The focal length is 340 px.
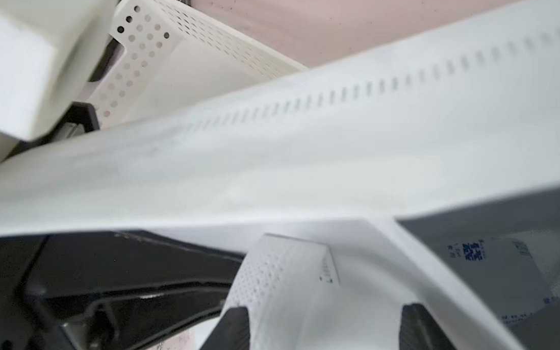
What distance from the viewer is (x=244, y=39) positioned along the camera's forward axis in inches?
12.04

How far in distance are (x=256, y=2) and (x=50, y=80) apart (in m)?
0.41

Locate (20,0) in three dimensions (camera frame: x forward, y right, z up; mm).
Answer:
(66, -47, 30)

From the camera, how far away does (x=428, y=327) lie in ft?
0.26

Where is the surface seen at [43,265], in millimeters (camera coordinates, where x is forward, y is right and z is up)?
(110, -66, -23)

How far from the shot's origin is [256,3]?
429mm

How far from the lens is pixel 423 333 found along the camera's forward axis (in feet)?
0.26

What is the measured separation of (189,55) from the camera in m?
0.45

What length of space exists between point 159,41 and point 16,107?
408mm

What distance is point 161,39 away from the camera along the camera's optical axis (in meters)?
0.44

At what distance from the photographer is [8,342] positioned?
109 millimetres

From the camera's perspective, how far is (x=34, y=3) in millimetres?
67

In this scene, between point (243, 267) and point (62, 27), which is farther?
point (243, 267)

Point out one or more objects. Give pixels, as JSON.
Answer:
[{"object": "delivery bag", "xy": [420, 125]}, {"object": "ice pack", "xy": [498, 279]}, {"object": "strap", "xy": [276, 291]}]

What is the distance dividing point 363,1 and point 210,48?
19.2 cm

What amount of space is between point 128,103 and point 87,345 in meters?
0.37
